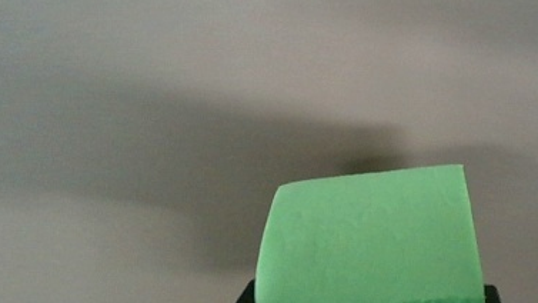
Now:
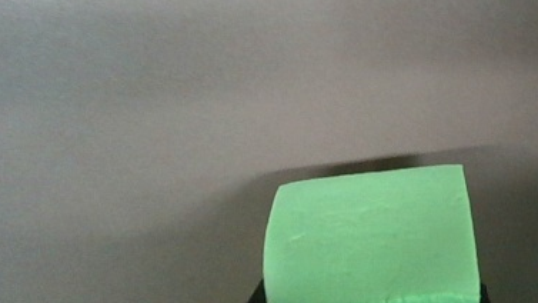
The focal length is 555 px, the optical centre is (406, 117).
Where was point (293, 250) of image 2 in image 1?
moved
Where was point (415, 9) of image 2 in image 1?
out of view
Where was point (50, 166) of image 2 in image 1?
out of view
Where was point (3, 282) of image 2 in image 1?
out of view
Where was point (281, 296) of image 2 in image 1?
moved
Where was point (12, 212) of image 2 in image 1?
out of view
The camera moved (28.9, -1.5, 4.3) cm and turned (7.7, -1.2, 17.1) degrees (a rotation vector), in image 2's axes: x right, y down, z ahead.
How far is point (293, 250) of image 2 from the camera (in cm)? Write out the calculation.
Same point in image 1: it moved, so can't triangulate
Depth ≈ 14.2 cm
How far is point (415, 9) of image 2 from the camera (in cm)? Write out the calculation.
Same point in image 1: out of view, so can't triangulate
Depth ≈ 19.0 cm
